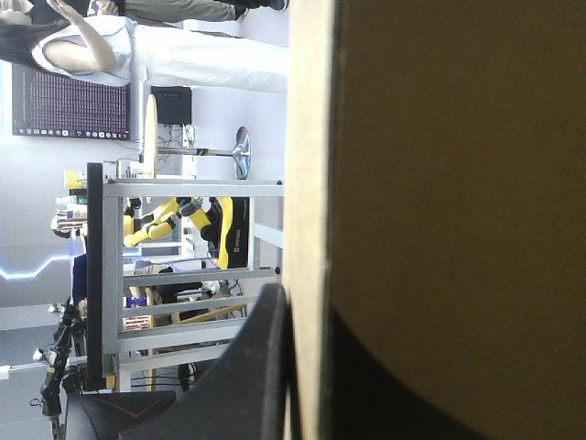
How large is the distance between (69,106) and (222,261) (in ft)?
9.69

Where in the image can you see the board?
(439,183)

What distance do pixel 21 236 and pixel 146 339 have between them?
3.60m

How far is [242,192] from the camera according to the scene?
1.75 meters

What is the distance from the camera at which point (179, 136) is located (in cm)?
453.0

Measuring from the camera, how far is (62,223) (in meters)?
2.52

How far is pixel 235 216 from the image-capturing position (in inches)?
115.46

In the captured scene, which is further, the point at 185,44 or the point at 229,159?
the point at 229,159

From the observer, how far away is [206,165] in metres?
4.16

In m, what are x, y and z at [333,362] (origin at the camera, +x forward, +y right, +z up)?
(0.081, 0.008, -0.029)

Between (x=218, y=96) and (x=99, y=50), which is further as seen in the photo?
(x=218, y=96)

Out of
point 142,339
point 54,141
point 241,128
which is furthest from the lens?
point 54,141

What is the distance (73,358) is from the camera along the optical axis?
161.4 centimetres

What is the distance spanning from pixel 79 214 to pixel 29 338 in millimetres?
2250

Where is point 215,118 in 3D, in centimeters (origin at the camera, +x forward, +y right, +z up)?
(396.9, -64.5, 69.1)

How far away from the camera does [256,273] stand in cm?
248.1

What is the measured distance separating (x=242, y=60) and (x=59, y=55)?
26.73 inches

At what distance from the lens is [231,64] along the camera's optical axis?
74.20 inches
